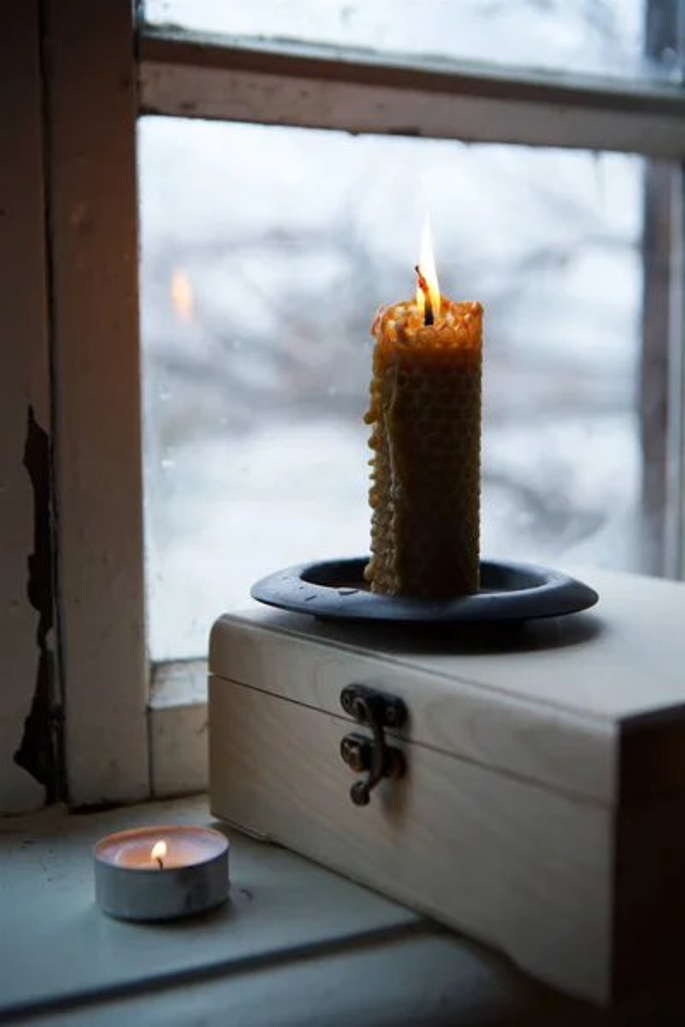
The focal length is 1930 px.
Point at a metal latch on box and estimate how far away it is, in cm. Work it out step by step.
Pixel: (375, 745)
Endpoints: (367, 805), (372, 688)
Apparent size = sqrt((372 - 367)^2 + (805 - 688)^2) = 117 px
Real size: about 3.4 cm
Distance from the camera = focal length * real size / apparent size = 1930 * 3.4 / 117 = 56.1 cm
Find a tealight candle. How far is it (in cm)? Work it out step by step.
Pixel: (161, 872)
Endpoints: (96, 880), (226, 865)
Apparent size = sqrt((226 - 96)^2 + (880 - 865)^2) = 131 px
Real size: about 3.9 cm
Distance from the camera = focal length * real size / apparent size = 1930 * 3.9 / 131 = 57.5 cm
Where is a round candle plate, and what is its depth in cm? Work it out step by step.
Pixel: (365, 605)
Endpoints: (252, 591), (598, 598)
Apparent size = sqrt((598 - 252)^2 + (598 - 591)^2) = 346 px
Real size: about 10.6 cm
Distance from the camera = focal length * real size / apparent size = 1930 * 10.6 / 346 = 59.1 cm
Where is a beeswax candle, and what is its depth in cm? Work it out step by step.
Pixel: (427, 447)
Endpoints: (423, 594), (427, 262)
Apparent size = sqrt((427 - 423)^2 + (594 - 262)^2) = 332 px
Real size: about 10.3 cm
Distance from the camera = focal length * real size / apparent size = 1930 * 10.3 / 332 = 59.9 cm
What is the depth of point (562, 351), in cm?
80.2
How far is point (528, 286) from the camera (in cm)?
79.1
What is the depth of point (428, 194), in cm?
76.2
